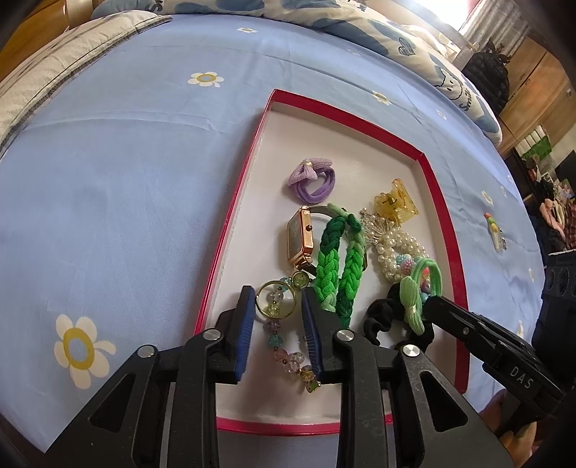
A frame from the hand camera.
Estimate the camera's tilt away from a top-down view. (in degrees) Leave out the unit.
31
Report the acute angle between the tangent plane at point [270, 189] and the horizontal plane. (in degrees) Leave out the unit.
2
